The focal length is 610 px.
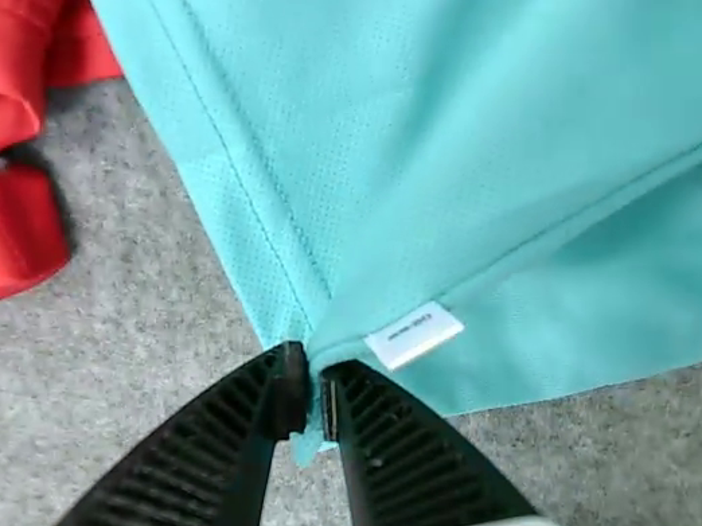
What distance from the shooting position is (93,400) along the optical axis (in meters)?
0.199

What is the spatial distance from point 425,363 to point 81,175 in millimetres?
112

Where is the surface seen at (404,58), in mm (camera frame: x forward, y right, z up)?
(146, 13, 49)

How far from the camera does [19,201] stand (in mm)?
166

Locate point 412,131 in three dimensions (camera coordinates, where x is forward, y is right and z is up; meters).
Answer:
(0.149, 0.015, 0.032)

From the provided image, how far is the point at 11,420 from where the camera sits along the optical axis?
0.202m

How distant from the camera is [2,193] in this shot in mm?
163

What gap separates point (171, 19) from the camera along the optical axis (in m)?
0.147

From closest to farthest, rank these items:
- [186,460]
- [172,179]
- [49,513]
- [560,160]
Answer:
[186,460] < [560,160] < [172,179] < [49,513]

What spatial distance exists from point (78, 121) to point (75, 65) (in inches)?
0.68

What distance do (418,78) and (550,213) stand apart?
0.044 metres

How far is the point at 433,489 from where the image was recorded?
0.090m

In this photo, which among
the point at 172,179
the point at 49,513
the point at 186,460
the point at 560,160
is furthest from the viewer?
the point at 49,513

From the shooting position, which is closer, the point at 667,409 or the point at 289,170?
the point at 289,170

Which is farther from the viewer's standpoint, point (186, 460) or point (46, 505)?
point (46, 505)

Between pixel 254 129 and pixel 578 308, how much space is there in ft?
0.314

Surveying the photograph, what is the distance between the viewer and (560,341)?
16.6 centimetres

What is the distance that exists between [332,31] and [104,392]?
13.4 cm

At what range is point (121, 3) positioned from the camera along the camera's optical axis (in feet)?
0.481

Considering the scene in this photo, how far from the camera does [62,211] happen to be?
7.06 inches

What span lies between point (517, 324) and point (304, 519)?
4.12 inches

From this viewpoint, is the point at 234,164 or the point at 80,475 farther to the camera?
the point at 80,475

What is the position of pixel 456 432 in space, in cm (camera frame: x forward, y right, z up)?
(10.1, 1.7, -2.8)
